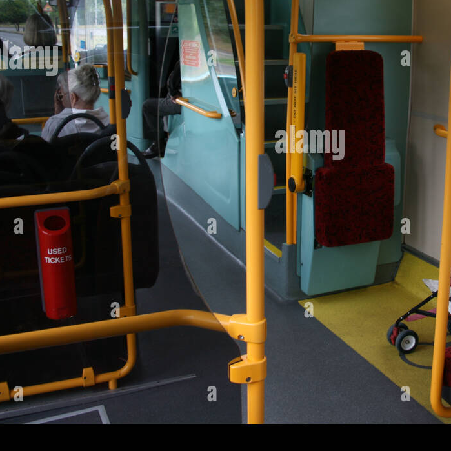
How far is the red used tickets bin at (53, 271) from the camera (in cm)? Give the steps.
Opposite edges: (51, 209), (61, 319)
Real span: about 38.6 cm
Span in pixels = sqrt((61 - 51)^2 + (319 - 209)^2) = 110 px
Focal length: about 620 px
Distance from the camera = focal length * real span / span in pixels = 620 * 38.6 / 110 = 217.6 cm
